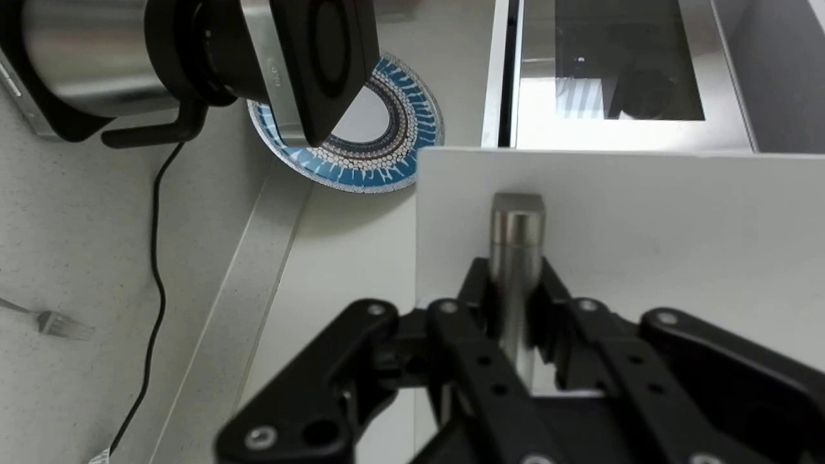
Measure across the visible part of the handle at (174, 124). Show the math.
Real size ≈ 11.0 cm
Endpoints: (115, 148), (206, 112)
Size in the image = √((206 - 115)² + (148 - 112)²) = 98 px
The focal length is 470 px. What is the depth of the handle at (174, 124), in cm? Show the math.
Depth = focal length × real size / size in the image = 470 × 11.0 / 98 = 52.8 cm
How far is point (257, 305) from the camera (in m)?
0.862
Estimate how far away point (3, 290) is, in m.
0.505
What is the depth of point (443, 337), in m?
0.108
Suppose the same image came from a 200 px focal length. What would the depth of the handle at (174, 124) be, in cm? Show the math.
Depth = focal length × real size / size in the image = 200 × 11.0 / 98 = 22.4 cm
